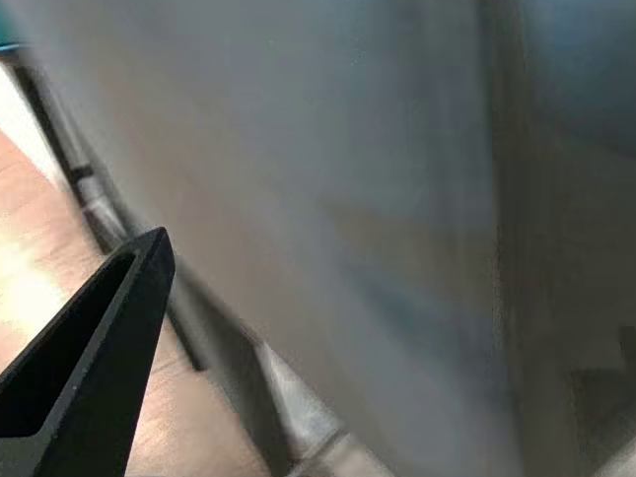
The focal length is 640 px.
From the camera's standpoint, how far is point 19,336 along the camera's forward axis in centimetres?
118.0

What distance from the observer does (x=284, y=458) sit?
72.4 cm

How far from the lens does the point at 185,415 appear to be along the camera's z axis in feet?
3.171

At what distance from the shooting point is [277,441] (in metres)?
0.703

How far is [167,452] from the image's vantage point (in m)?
0.928

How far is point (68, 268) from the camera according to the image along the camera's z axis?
1.273 meters

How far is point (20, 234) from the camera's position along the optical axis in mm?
1402
